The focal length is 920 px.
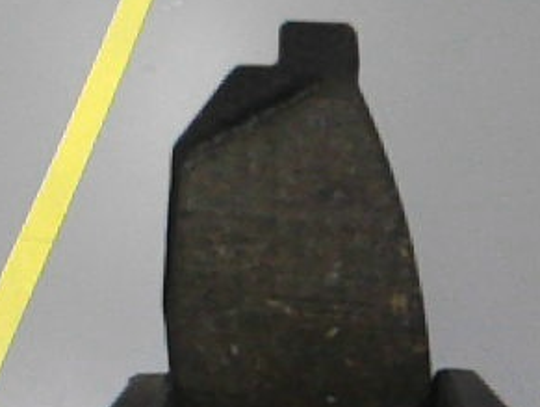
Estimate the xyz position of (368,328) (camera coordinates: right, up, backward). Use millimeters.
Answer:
(12, -16, -115)

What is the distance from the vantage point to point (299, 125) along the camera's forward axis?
11.8cm

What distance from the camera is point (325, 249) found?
11.5cm

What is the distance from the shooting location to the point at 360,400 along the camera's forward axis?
4.50 inches

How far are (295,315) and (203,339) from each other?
12 mm

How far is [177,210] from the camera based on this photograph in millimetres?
118

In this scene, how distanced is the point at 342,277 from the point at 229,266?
14 millimetres

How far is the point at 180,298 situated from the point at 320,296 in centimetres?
1.7

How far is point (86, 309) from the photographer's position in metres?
1.302

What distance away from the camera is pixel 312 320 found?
0.115m

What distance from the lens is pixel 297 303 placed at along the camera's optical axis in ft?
0.376

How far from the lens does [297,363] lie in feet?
0.375

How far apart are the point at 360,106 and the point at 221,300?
0.103ft

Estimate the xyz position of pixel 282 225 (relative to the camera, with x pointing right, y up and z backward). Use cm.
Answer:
(0.2, -0.3, -11.6)

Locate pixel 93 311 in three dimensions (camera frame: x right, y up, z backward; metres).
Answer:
(-0.249, -0.152, -1.303)

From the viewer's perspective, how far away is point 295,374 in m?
0.114

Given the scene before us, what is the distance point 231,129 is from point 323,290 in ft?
0.078
